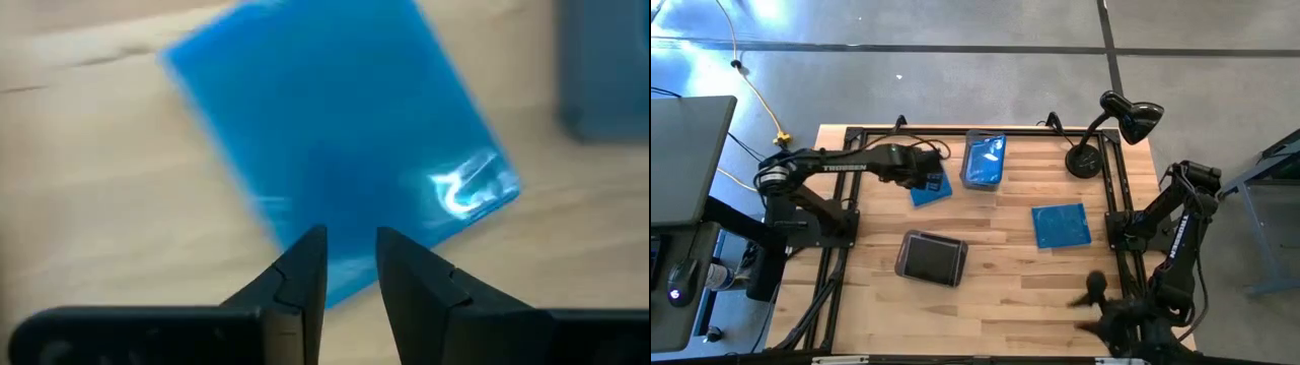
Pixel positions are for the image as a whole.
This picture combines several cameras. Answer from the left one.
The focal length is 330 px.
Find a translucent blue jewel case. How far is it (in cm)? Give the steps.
Location: (335, 122)
Edges: (240, 182), (448, 60)
Size in the image = √((448 - 240)² + (182 - 60)²) = 241 px
Physical size ≈ 14.3 cm
Distance = focal length · physical size / size in the image = 330 · 14.3 / 241 = 19.6 cm
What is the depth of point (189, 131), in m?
0.197
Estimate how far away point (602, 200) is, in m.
0.196
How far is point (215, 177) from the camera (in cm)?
19.8
